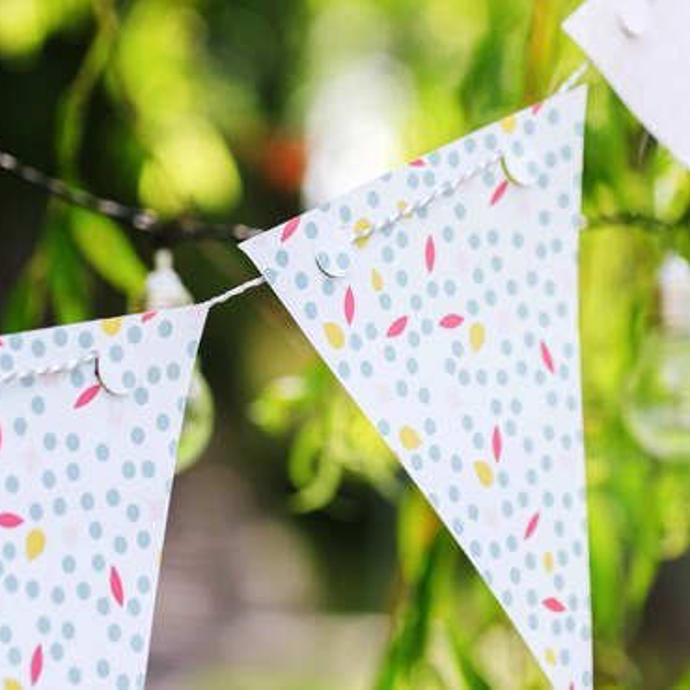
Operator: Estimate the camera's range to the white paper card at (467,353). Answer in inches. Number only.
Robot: 31.4
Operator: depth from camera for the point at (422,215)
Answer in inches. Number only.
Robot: 31.1
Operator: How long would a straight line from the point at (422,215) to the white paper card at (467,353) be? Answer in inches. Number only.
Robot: 1.9
